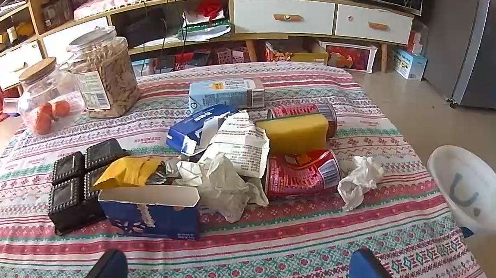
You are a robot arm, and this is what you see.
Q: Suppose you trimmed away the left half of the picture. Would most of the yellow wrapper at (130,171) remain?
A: No.
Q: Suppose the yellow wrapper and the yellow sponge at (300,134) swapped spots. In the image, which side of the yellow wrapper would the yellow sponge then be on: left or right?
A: Left.
